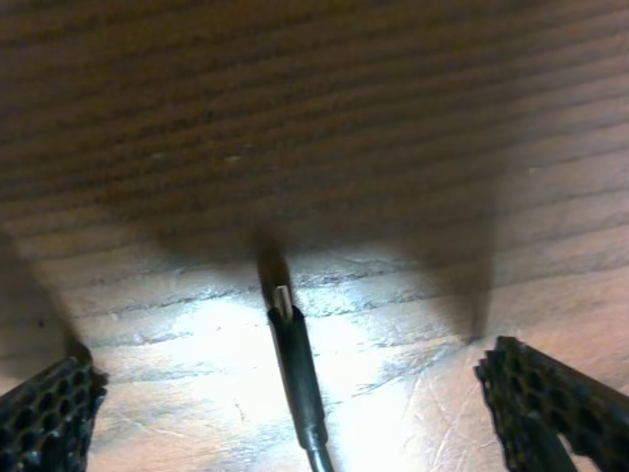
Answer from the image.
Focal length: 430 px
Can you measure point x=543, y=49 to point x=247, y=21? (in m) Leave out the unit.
0.053
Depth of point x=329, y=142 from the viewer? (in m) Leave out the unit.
0.080
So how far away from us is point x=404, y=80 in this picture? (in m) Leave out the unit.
0.078
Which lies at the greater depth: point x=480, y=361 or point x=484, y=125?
point x=480, y=361
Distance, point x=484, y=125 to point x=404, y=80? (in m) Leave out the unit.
0.019
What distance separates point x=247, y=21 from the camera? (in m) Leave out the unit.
0.069
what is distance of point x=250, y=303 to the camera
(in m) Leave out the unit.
0.092
